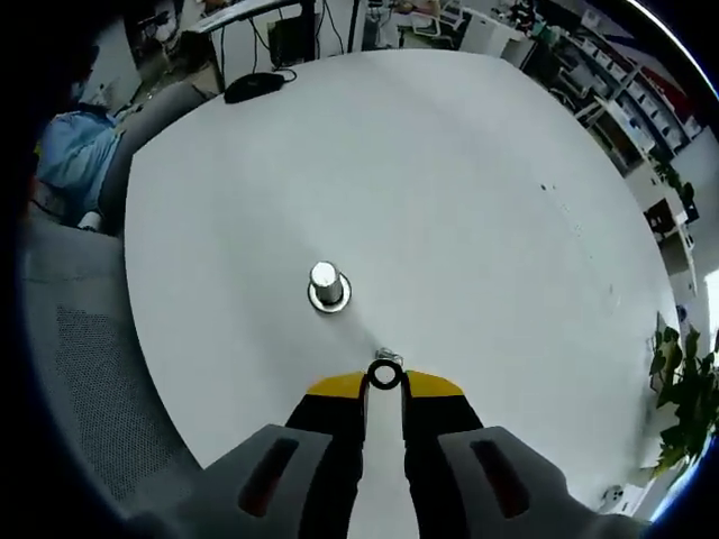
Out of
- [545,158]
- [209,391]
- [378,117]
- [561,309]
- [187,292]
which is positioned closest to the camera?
[209,391]

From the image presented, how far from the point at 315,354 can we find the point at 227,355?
0.086 meters

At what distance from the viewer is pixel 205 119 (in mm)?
264

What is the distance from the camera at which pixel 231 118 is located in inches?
10.54

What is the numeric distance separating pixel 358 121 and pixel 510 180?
0.232 meters

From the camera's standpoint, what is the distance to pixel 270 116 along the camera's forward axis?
0.274m

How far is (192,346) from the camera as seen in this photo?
0.169 m

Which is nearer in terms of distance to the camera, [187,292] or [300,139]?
[187,292]

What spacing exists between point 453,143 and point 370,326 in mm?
274

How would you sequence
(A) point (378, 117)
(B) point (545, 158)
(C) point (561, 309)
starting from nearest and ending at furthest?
(C) point (561, 309) → (A) point (378, 117) → (B) point (545, 158)

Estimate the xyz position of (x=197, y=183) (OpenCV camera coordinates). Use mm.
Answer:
(-235, -108, 224)

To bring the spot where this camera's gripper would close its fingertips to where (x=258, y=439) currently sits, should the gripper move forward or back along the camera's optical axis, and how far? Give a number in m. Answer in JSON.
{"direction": "back", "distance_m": 0.080}

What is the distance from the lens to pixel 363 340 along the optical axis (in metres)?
0.198

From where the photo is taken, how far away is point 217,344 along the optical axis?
6.89 inches

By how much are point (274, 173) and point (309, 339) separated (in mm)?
188

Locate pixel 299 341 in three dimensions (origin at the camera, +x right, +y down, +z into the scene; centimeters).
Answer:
(-6.9, 6.4, 18.9)

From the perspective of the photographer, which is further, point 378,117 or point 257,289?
point 378,117

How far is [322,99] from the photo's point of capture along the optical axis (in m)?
0.298

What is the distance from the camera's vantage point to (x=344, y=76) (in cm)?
33.1

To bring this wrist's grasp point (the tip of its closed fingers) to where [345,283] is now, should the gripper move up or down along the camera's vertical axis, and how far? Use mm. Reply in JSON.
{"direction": "up", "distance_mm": 42}

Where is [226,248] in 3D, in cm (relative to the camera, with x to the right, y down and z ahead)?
(-15.7, -1.9, 20.5)

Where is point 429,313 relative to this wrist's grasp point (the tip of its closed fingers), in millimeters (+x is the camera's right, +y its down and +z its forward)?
(35, -13, 85)

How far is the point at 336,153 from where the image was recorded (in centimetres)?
26.0

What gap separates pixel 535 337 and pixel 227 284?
331mm

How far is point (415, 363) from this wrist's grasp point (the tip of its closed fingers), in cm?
7.8

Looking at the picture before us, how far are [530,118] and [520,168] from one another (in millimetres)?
250

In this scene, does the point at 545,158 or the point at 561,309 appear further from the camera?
the point at 545,158
